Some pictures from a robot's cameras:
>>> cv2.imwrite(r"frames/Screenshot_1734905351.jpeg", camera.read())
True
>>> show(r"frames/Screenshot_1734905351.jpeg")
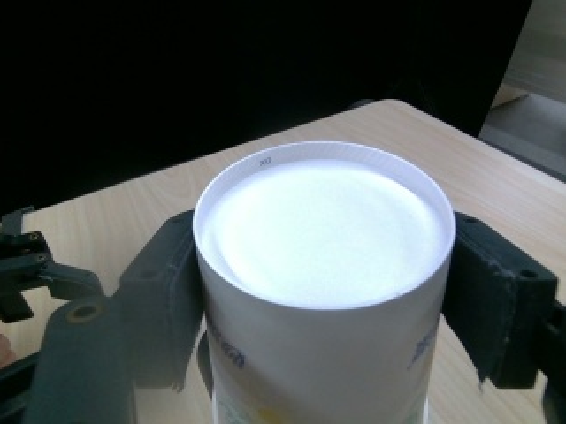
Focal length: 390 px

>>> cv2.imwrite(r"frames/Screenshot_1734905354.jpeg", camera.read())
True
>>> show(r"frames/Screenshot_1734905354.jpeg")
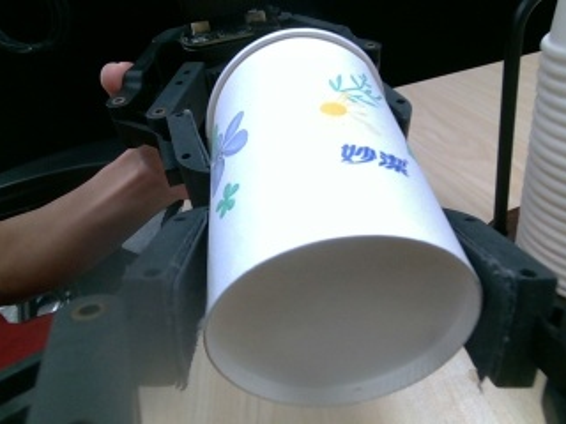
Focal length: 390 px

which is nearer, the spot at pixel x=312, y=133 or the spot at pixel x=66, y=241 The spot at pixel x=312, y=133
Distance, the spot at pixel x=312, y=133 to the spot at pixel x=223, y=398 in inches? 5.5 inches
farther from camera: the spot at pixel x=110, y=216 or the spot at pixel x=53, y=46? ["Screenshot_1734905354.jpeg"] The spot at pixel x=53, y=46
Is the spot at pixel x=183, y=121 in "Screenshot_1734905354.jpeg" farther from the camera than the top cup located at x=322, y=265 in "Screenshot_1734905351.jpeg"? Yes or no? Yes
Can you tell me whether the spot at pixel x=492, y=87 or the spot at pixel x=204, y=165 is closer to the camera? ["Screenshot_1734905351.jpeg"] The spot at pixel x=204, y=165
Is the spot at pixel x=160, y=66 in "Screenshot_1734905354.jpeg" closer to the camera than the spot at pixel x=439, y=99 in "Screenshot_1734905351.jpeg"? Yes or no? Yes
